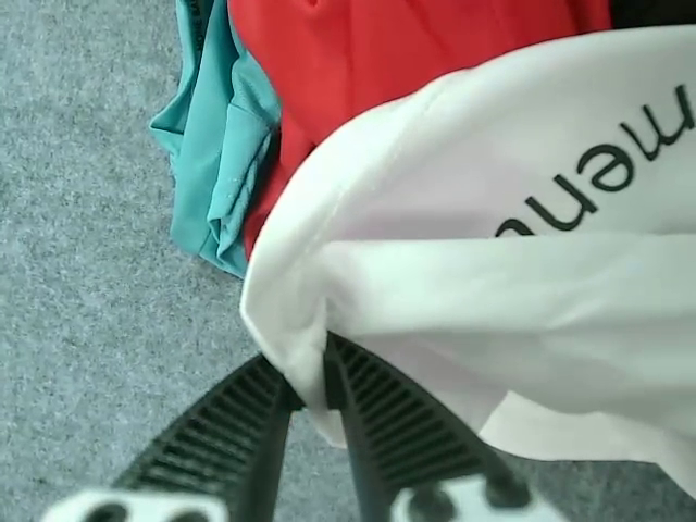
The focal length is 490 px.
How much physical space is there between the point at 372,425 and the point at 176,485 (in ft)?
0.12

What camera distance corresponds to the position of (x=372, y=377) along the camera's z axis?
0.11 metres

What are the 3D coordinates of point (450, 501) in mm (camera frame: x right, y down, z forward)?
(17, 36, 74)

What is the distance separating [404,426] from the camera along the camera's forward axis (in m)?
0.10

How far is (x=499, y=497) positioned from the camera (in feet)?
0.24

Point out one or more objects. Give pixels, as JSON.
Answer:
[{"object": "red shirt", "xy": [392, 64]}]

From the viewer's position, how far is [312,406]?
124 mm

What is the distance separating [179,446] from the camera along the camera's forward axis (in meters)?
0.09

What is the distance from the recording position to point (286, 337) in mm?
121

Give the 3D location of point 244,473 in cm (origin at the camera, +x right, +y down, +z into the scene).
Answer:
(-1.6, 3.7, 8.6)

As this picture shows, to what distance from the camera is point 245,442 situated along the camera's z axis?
93 millimetres

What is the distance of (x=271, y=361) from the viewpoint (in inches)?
4.59

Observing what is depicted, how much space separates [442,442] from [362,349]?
0.03 meters
